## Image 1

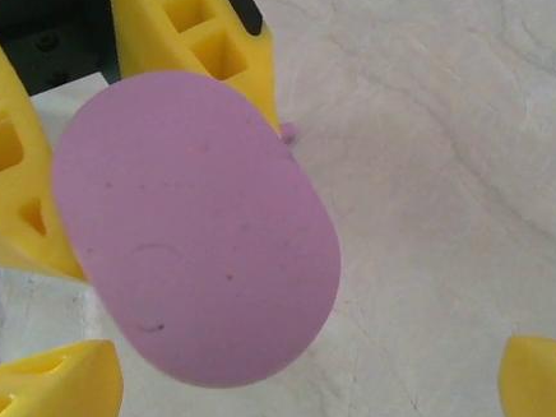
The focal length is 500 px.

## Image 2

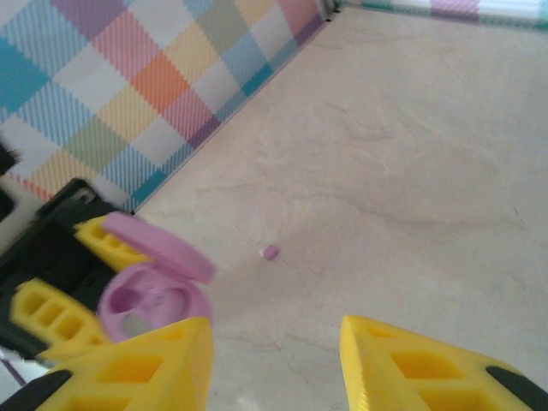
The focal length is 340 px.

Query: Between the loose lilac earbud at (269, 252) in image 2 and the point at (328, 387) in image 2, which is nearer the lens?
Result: the point at (328, 387) in image 2
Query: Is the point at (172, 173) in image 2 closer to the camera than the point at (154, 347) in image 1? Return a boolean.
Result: false
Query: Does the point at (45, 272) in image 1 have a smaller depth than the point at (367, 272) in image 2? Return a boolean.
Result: true
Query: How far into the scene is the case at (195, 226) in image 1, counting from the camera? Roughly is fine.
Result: 82 mm
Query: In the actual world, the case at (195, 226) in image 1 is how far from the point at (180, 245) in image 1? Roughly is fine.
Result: 4 mm
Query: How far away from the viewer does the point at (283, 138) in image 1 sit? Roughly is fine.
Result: 396 mm
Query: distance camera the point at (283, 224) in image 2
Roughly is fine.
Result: 499 mm
